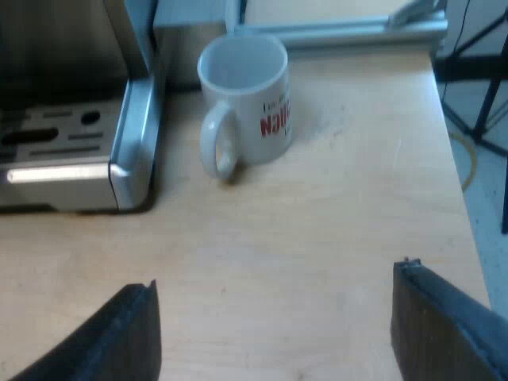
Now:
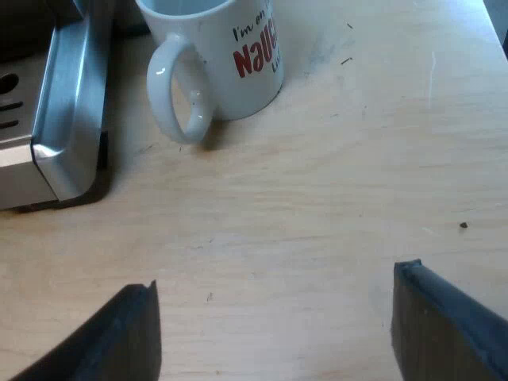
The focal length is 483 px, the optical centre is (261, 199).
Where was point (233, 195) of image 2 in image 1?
[247, 220]
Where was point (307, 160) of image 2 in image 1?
[303, 201]
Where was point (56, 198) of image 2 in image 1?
[117, 207]
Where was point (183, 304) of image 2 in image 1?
[205, 293]
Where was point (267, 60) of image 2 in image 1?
[282, 126]
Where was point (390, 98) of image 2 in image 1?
[367, 165]
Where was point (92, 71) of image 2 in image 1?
[152, 115]
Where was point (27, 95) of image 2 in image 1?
[106, 128]
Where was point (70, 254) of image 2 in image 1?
[121, 249]
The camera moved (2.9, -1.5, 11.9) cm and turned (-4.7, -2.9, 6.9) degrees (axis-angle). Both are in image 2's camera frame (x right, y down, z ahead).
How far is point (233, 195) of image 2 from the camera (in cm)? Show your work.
Same point in image 1: (247, 220)
Lens distortion: small
Corrected for the turn = (247, 220) rotated by (4.7, 2.9, -6.9) degrees = (272, 181)
Parallax in x = 272 - 233 = 39 px
Pixels from centre = 272 - 261 = 11 px
Depth = (focal length × move right - pixels from centre × move ahead) / parallax = (483 × 2.9 - 11 × 11.9) / 39 = (1400.7 - 130.9) / 39 = 1269.8 / 39 = 32.6 cm
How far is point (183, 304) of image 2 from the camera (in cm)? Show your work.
Same point in image 1: (205, 293)
Lens distortion: small
Corrected for the turn = (205, 293) rotated by (4.7, 2.9, -6.9) degrees = (239, 257)
Parallax in x = 239 - 183 = 56 px
Pixels from centre = 239 - 261 = -22 px
Depth = (focal length × move right - pixels from centre × move ahead) / parallax = (483 × 2.9 - (-22) × 11.9) / 56 = (1400.7 - (-261.8)) / 56 = 1662.5 / 56 = 29.7 cm
